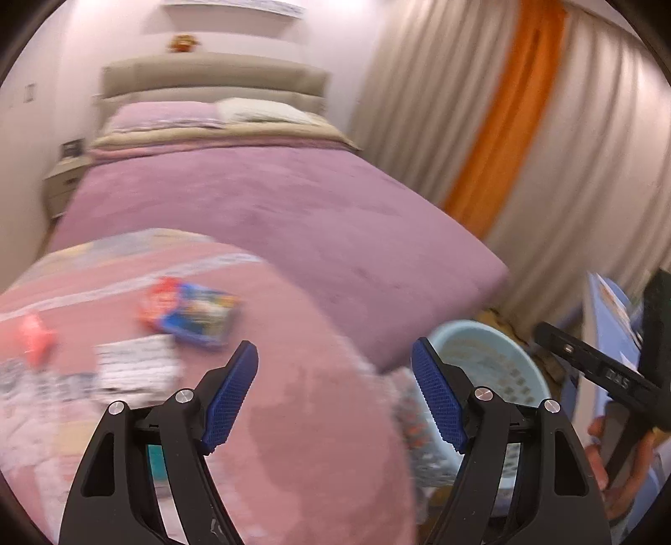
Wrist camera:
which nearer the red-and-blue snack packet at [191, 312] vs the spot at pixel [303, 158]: The red-and-blue snack packet at [191, 312]
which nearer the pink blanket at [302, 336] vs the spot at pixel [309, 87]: The pink blanket at [302, 336]
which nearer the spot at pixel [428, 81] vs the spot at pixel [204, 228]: The spot at pixel [204, 228]
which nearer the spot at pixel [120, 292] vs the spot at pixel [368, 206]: The spot at pixel [120, 292]
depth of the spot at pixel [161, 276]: 9.7 inches
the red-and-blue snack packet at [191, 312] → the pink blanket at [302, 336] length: 4.4 inches
